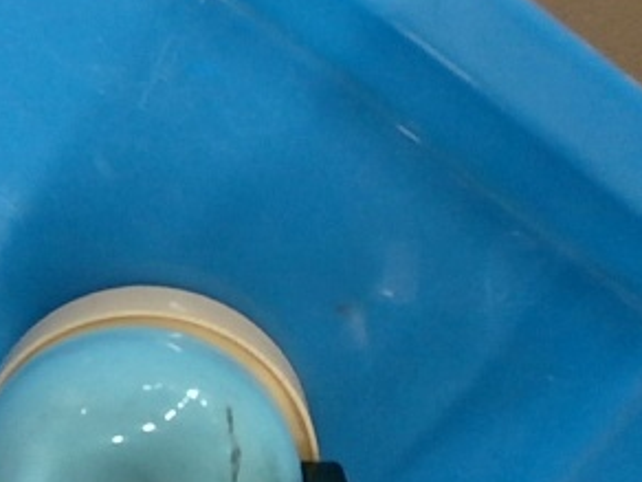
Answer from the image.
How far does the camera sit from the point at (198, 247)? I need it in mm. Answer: 160 millimeters
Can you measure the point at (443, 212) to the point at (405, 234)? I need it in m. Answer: 0.008 meters
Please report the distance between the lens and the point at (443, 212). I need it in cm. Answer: 16.3 centimeters
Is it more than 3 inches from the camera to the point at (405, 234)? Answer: Yes
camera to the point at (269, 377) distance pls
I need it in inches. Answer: 5.9 inches
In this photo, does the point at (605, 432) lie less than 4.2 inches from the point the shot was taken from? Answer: No
